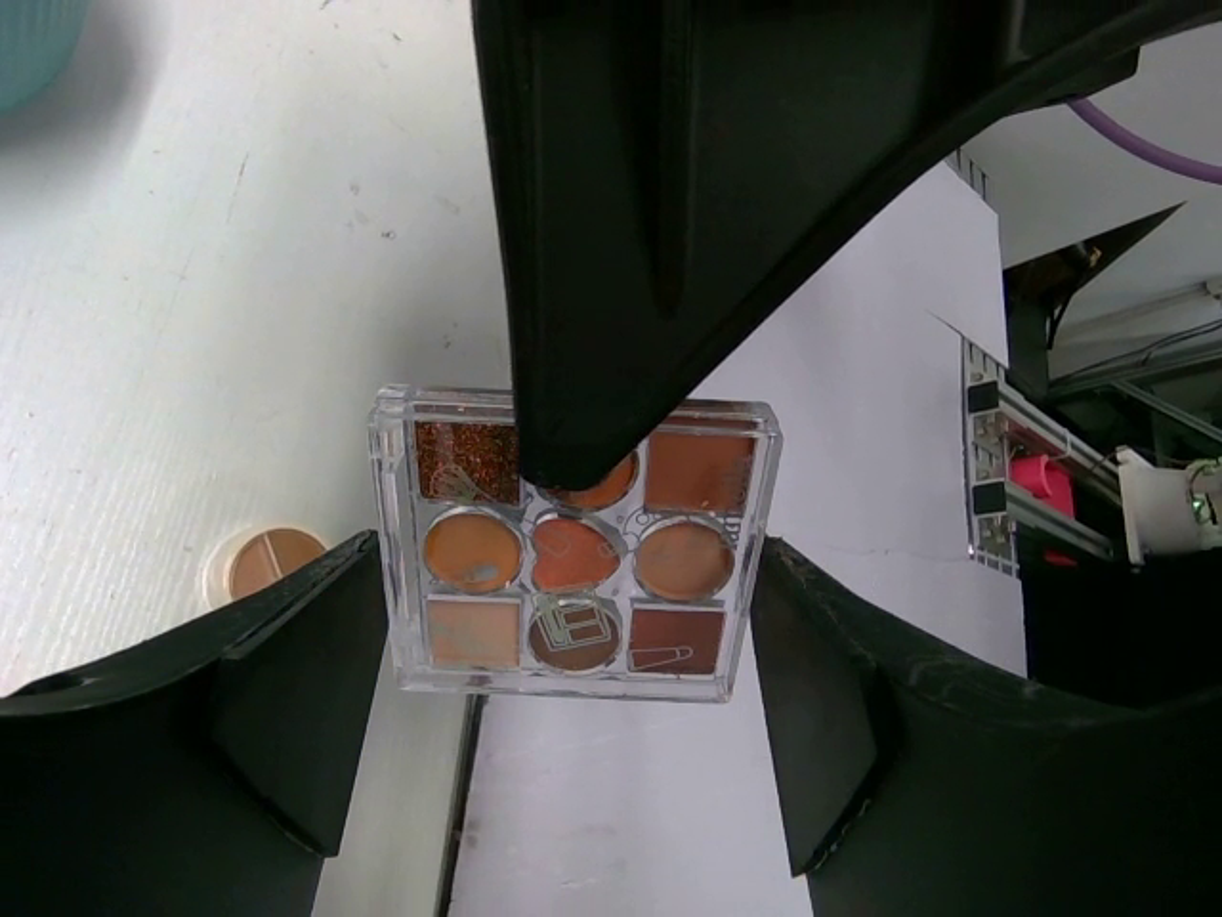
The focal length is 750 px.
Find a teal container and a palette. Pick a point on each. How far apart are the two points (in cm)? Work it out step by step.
Teal container: at (41, 29), depth: about 23.8 cm
Palette: at (608, 591), depth: about 14.2 cm
Difference across the image: about 24.3 cm
Depth difference = 23.8 - 14.2 = 9.6 cm
Total distance = sqrt(difference across the image^2 + depth difference^2) = sqrt(24.3^2 + 9.6^2) = 26.1 cm
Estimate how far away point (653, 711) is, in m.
0.421
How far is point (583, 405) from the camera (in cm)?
11.5
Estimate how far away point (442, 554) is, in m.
0.138
